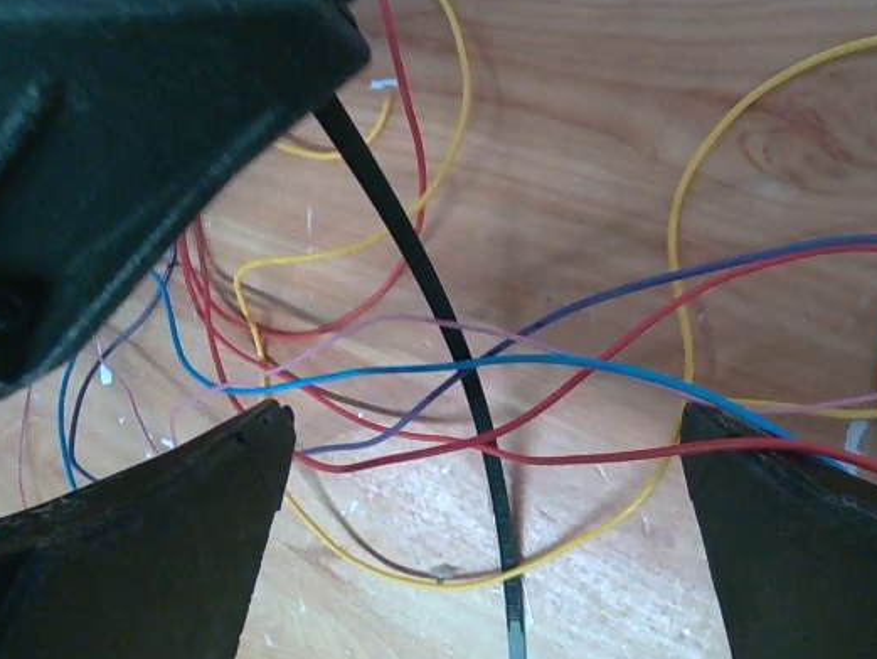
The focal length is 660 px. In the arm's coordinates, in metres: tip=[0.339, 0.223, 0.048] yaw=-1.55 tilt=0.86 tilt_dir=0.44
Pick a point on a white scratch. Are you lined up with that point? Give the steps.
White scratch: at (857, 427)
Going straight down, the gripper lands at: (517, 392)
Gap right in the picture ≈ 0.082 m
Gap up in the picture ≈ -0.001 m
Picture right, in the arm's axes = (cos(yaw), sin(yaw)) = (cos(-1.55), sin(-1.55)) = (0.021, -1.000)
Picture up, in the arm's axes = (-sin(yaw), cos(yaw)) = (1.000, 0.021)
Move = gap right × picture right + gap up × picture up = 0.082 × (0.021, -1.000) + (-0.001) × (1.000, 0.021) = (0.001, -0.082) m
New position = tip + move = (0.339, 0.223) + (0.001, -0.082) = (0.340, 0.141) m
Distance to move = √(0.001² + (-0.082)²) = 0.082 m
Lined up (within 0.02 m)? 0.082 ≥ 0.02, so no
